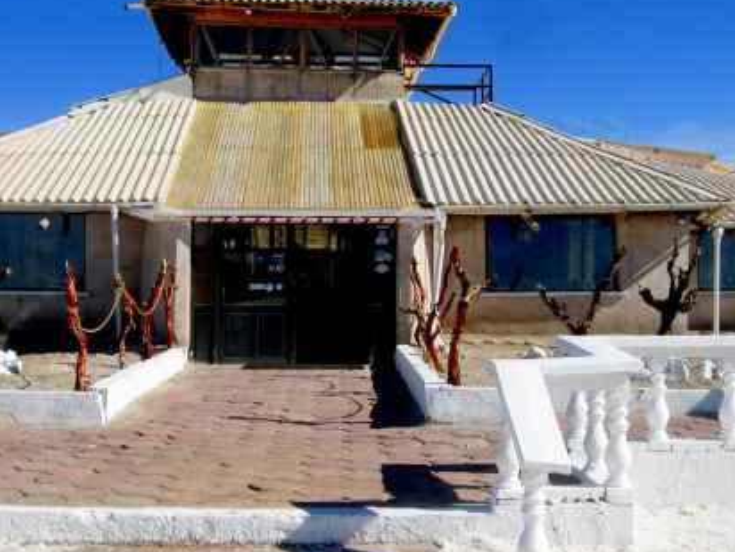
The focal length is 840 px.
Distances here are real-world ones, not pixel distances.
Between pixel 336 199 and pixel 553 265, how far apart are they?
4.27m

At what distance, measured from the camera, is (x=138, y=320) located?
46.4ft

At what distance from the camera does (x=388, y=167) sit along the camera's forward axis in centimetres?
1613

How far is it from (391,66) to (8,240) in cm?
1017

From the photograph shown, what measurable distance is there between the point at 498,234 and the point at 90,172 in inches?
299

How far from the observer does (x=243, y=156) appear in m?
16.3

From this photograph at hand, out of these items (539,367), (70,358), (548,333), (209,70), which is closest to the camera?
(539,367)

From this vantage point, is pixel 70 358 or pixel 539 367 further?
pixel 70 358

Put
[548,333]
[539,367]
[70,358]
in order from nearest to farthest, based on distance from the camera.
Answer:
[539,367] < [70,358] < [548,333]

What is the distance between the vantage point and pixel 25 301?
14437 millimetres

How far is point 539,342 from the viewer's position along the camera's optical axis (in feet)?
48.8

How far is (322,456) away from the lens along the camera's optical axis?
704 centimetres

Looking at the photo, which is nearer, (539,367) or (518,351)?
(539,367)

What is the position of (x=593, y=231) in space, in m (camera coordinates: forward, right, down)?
(15.51, 4.06, -0.81)

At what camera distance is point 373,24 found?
64.9ft

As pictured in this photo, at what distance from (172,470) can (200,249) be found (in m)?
8.09

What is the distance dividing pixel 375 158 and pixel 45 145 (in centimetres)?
666

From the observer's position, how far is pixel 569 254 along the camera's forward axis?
613 inches

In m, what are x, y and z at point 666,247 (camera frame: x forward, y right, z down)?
(15.30, 5.26, -0.51)

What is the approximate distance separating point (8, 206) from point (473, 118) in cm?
1040

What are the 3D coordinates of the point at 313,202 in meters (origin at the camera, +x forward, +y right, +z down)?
(13.96, -0.91, -1.22)

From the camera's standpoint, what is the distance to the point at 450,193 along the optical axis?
14882 millimetres
